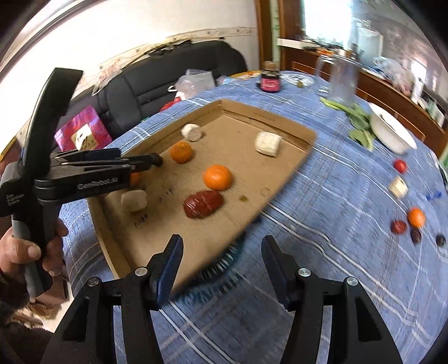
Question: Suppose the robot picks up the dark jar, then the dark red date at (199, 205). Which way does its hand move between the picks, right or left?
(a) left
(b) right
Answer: (a) left

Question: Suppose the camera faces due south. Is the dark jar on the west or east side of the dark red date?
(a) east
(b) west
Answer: (b) west

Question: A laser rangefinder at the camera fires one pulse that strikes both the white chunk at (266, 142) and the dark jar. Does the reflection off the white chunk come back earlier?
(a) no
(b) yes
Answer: (b) yes

